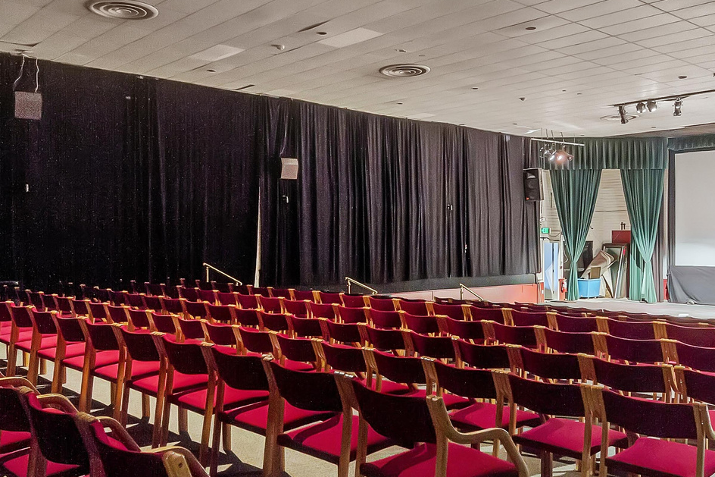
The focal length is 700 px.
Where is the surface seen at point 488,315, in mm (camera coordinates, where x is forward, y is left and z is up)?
(7185, -1328, -782)

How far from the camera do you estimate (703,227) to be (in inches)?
633

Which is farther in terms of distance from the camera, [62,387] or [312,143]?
[312,143]

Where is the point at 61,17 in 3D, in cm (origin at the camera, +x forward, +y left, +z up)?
(749, 319, 237)

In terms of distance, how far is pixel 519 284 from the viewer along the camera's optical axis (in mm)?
16963

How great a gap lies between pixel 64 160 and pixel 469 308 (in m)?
6.29

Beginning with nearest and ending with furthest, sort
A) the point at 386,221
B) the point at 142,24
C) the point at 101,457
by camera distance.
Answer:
the point at 101,457
the point at 142,24
the point at 386,221

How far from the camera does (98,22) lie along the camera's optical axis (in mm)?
7636

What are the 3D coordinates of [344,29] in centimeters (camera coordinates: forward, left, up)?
(788, 16, 234)

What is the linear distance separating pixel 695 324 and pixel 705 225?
11056 millimetres

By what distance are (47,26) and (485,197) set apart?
10898 mm

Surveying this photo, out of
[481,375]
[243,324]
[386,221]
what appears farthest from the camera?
[386,221]

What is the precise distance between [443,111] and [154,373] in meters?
9.81

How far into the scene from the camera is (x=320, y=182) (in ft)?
43.0

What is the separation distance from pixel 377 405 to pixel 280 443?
0.80 m

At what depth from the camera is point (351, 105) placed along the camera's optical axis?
12.8 meters

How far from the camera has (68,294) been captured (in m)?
9.64

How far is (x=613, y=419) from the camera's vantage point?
3.13 metres

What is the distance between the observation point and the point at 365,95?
11.7 m

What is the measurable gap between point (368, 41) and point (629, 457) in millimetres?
6301

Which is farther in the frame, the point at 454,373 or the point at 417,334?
the point at 417,334

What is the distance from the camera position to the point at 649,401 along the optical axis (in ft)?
9.61
